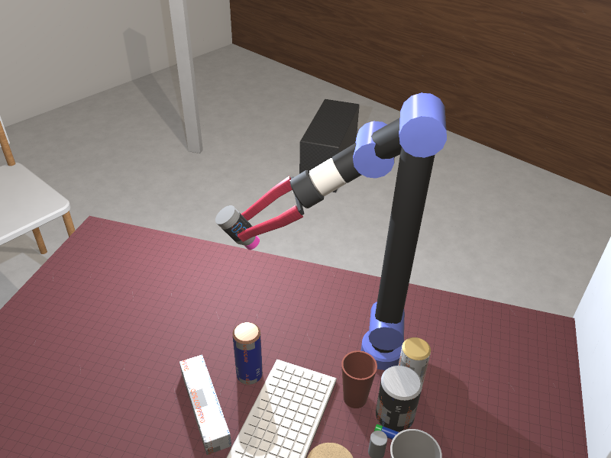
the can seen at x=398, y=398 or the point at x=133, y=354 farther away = the point at x=133, y=354
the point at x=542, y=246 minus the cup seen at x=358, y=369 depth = 150.3 cm
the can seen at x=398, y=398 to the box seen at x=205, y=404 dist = 35.4 cm
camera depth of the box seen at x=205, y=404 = 106.2 cm
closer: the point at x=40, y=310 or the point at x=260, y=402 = the point at x=260, y=402
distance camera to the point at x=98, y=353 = 120.0 cm
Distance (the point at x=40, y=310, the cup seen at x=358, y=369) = 72.7 cm
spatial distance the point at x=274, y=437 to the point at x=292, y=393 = 9.6 cm
